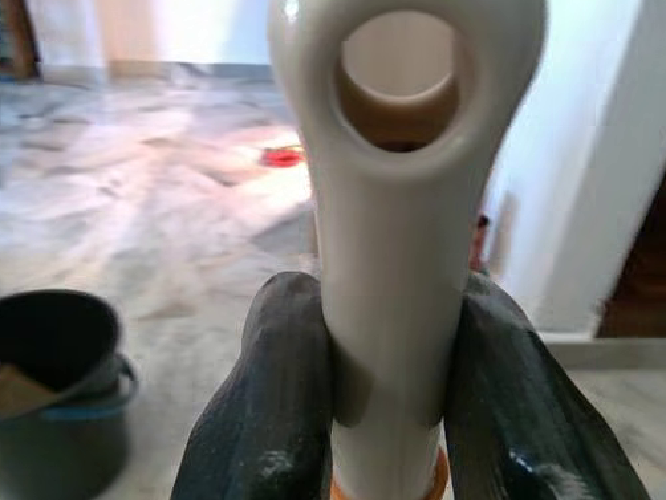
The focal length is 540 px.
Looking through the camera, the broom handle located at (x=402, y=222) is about 0.064 m away.
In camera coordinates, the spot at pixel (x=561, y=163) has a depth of 0.989 m.
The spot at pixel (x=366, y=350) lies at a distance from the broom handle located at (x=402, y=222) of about 0.021 m.
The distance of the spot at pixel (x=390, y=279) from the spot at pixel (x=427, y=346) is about 0.015 m.
